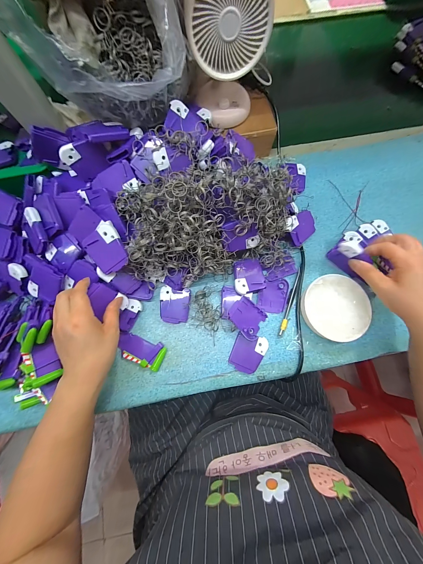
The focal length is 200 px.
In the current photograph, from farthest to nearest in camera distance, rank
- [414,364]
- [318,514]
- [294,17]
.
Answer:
[294,17], [414,364], [318,514]

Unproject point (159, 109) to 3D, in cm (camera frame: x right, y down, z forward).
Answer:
(-7.7, -25.8, 30.2)

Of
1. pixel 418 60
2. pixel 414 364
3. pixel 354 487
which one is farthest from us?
pixel 418 60

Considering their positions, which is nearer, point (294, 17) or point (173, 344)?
point (173, 344)

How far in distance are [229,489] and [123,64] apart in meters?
0.528

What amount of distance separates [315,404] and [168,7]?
662mm

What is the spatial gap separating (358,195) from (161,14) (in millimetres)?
412

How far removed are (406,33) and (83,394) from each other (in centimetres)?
98.4

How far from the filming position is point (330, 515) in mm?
190

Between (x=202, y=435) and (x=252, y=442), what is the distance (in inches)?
3.84

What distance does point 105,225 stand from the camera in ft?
0.928

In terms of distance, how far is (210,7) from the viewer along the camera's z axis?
9.54 inches

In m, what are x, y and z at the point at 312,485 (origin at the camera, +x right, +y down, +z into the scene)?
(0.107, 0.217, 0.216)

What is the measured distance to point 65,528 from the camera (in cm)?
25.2

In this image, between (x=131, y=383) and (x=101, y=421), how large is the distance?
1.493 ft

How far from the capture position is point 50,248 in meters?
0.317

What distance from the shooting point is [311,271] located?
0.368m

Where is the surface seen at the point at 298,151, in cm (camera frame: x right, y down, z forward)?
(18.5, -27.7, 43.0)

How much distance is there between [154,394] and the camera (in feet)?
1.051

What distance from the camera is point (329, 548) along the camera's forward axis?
161mm

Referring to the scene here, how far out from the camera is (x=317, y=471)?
0.232m

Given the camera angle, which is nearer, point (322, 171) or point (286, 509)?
point (286, 509)

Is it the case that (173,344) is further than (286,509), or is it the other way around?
(173,344)
